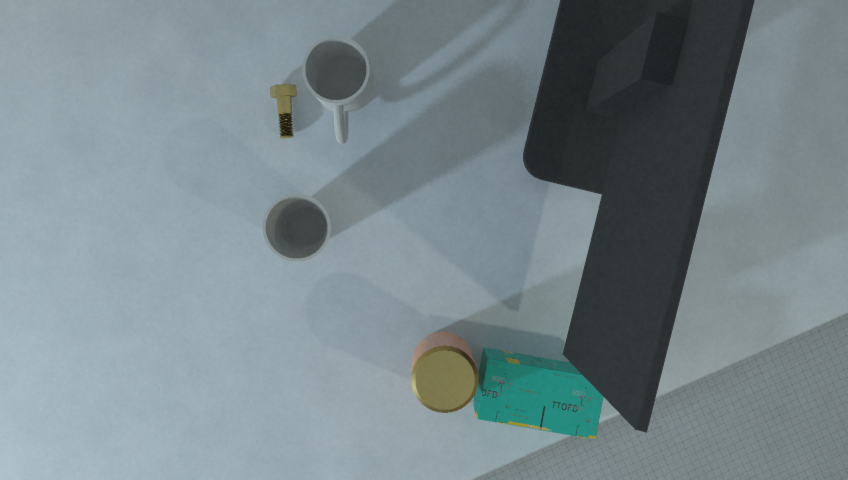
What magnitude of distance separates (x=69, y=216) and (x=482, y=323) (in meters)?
0.47

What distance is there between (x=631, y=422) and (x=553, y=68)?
1.638 ft

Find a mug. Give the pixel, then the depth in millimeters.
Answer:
[339, 78], 1077 millimeters

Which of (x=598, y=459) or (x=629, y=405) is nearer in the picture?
(x=629, y=405)

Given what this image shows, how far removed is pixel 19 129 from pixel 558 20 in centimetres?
59.6

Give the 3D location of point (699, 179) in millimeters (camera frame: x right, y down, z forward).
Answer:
(182, -40, 659)

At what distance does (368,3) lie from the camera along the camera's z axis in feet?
3.54

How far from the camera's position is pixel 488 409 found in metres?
1.01

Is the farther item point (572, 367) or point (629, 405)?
point (572, 367)

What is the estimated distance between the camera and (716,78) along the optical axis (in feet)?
2.21

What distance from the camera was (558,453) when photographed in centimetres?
178.0

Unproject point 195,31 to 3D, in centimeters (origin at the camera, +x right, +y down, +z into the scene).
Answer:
(-24.8, -22.6, 107.9)

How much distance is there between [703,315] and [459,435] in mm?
298

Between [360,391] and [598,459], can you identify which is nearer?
[360,391]

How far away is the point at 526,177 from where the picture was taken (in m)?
1.08

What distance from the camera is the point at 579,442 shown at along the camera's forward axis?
5.837 feet

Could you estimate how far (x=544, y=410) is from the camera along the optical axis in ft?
3.32

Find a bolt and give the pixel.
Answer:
(284,107)

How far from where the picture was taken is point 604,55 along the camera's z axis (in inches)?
42.16
